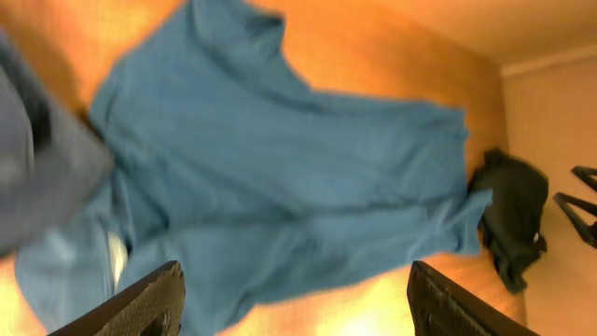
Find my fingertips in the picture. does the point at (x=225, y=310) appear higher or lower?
lower
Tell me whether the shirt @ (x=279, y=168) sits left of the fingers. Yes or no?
yes
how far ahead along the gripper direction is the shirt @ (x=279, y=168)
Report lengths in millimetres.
279
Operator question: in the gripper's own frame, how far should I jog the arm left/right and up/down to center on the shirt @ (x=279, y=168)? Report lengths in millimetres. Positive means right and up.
-25, -99
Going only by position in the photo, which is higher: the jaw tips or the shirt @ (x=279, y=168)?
the shirt @ (x=279, y=168)
